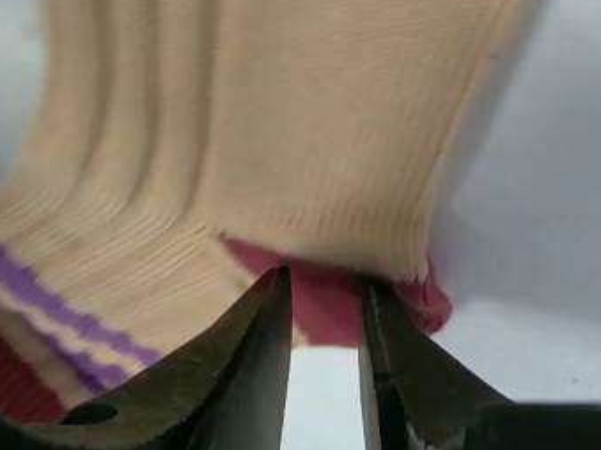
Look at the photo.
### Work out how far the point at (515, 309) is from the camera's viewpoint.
Estimated at 6 inches.

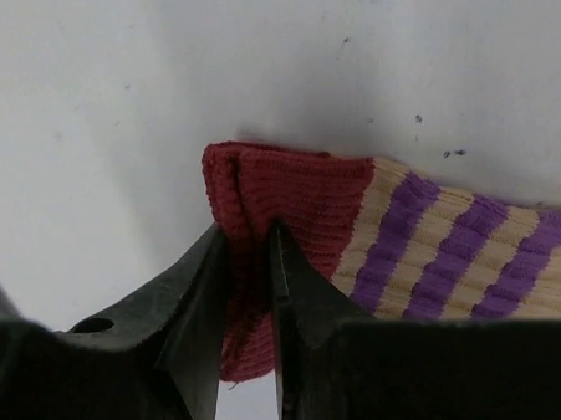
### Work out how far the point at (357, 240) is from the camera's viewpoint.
Estimated at 6 inches.

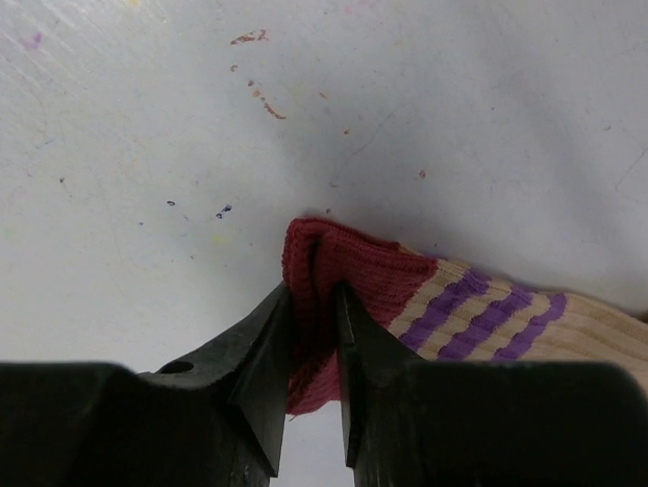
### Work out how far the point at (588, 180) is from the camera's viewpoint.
Estimated at 5 inches.

